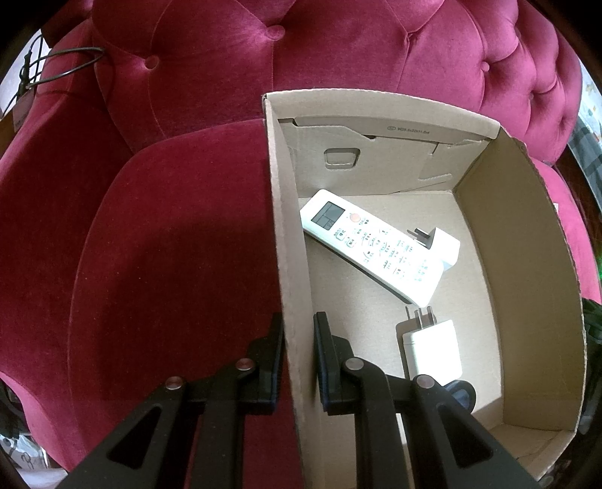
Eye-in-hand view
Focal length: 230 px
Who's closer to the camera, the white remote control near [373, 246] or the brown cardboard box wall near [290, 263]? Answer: The brown cardboard box wall.
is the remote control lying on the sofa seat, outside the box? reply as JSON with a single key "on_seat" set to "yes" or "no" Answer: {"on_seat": "no"}
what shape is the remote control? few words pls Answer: long rounded rectangle
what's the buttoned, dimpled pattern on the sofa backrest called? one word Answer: tufted
